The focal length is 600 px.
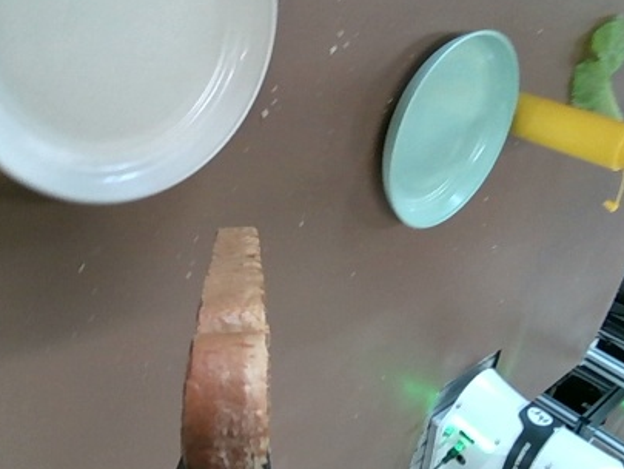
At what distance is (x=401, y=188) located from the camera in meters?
0.590

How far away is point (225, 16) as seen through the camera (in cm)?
36.5

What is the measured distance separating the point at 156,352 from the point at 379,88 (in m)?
0.291

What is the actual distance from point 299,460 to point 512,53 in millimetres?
512

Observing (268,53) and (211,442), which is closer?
(211,442)

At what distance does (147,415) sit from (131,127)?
0.847 ft

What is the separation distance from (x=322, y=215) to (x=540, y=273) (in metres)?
0.631

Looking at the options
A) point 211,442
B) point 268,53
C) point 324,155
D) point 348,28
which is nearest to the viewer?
point 211,442

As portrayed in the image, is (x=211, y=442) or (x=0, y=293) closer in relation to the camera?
(x=211, y=442)

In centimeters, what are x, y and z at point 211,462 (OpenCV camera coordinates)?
(-2.2, 4.9, 12.8)

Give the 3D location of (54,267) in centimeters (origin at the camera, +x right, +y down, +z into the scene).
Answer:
(-16.5, 2.1, 37.0)

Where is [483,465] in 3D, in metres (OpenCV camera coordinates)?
(0.271, 0.367, 0.972)

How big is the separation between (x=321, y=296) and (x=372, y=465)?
40.4cm

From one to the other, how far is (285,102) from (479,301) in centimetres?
56.1

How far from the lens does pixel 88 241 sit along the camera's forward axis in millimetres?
380

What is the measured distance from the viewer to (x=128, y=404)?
18.52 inches

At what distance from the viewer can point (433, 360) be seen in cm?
87.8

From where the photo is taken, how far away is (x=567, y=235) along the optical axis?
1062 millimetres

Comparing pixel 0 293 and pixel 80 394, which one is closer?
pixel 0 293

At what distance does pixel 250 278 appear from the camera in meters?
0.168

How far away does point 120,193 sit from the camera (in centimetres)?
35.8

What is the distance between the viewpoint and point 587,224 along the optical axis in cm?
111.6

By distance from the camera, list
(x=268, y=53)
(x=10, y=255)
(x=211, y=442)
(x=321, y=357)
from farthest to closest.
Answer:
(x=321, y=357)
(x=268, y=53)
(x=10, y=255)
(x=211, y=442)
